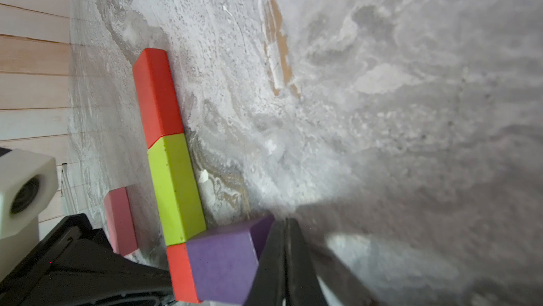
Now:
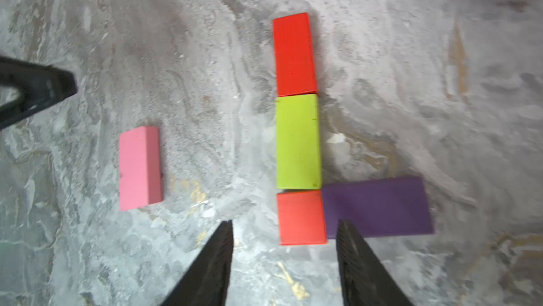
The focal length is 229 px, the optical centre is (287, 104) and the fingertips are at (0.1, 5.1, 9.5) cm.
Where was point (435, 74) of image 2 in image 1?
[258, 65]
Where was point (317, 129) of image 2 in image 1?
[173, 174]
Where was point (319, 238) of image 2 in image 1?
[193, 297]
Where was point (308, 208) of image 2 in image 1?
[182, 264]
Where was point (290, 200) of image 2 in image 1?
[172, 256]
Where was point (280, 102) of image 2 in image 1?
[149, 154]
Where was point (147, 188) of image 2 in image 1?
[117, 242]
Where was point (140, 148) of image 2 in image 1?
[110, 210]
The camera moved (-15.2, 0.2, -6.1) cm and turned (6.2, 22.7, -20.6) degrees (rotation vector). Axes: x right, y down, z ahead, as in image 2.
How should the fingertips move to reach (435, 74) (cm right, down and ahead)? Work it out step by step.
Match in image 1: (258, 65)
Lens distortion: small
Without the rotation = (258, 65) rotated by (-6.2, -22.7, 20.6) degrees = (173, 61)
Shift in x = 173 - 435 = -262 px
Pixels from centre = 173 - 287 = -114 px
Depth = (focal length * move right - pixels from centre * move ahead) / shift = (229 * (-15.2) - (-114) * (-6.1)) / (-262) = (-3480.8 - 695.4) / (-262) = -4176.2 / (-262) = 15.9 cm
Right of the camera ≈ 10.3 cm
Down from the camera ≈ -1.9 cm
From the fingertips = (right, down, depth) - fingertips = (10.3, -1.9, 15.9) - (0.1, 5.1, 9.5) = (10.2, -7.0, 6.4) cm
Would closing now pinch that exact spot? no
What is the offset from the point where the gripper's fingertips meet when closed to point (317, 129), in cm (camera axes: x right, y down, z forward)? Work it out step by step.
Match in image 1: (173, 174)
Lens distortion: small
Without the rotation = (173, 174) rotated by (-6.2, -22.7, 20.6) degrees = (-20, 150)
Shift in x = -20 - 317 = -337 px
Pixels from centre = -20 - 287 = -307 px
Depth = (focal length * move right - pixels from centre * move ahead) / shift = (229 * (-15.2) - (-307) * (-6.1)) / (-337) = (-3480.8 - 1872.7) / (-337) = -5353.5 / (-337) = 15.9 cm
Right of the camera = (x - centre x) * depth / focal length = (317 - 287) * 15.9 / 229 = 2.1 cm
Down from the camera = (y - centre y) * depth / focal length = (129 - 104) * 15.9 / 229 = 1.7 cm
From the fingertips = (right, down, depth) - fingertips = (2.1, 1.7, 15.9) - (0.1, 5.1, 9.5) = (2.0, -3.4, 6.4) cm
Would closing now pinch that exact spot? no
